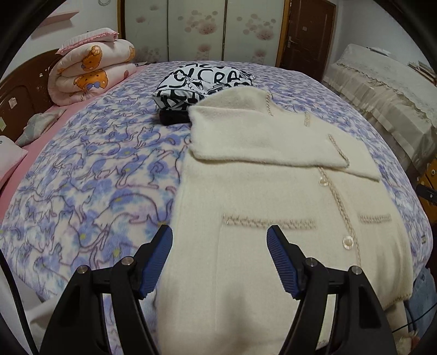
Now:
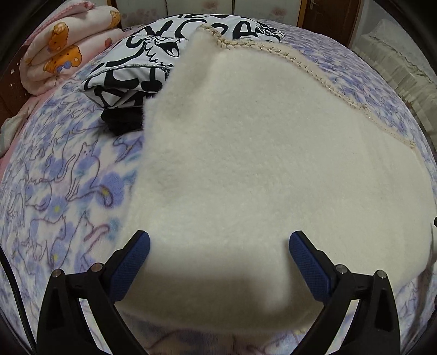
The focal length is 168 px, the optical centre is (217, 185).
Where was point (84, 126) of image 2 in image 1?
[139, 120]
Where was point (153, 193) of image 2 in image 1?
[202, 132]
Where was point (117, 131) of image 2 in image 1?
[165, 123]
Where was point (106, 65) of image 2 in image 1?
[169, 87]
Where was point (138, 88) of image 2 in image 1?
[186, 101]
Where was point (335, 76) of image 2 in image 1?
[291, 99]
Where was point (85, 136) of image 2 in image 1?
[143, 124]
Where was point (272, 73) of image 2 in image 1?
[245, 97]
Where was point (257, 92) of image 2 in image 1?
[239, 105]
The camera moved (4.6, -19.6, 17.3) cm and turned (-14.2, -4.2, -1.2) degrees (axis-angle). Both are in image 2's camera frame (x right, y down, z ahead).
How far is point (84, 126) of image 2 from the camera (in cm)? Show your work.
In image 1: (139, 120)
Lens distortion: too large to triangulate
Estimated depth ≈ 22.3 cm
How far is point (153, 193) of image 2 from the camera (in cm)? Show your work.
In image 1: (202, 132)
Lens distortion: small
Without the rotation = (202, 132) rotated by (14.2, 4.2, 1.2) degrees = (215, 81)
Disparity in y = 81 - 193 = -112 px
Pixels from centre = 81 - 185 = -104 px
Depth = (focal length × move down - pixels from centre × move ahead) / disparity = (168 × (-19.6) - (-104) × 17.3) / (-112) = (-3292.8 - (-1799.2)) / (-112) = -1493.6 / (-112) = 13.3 cm
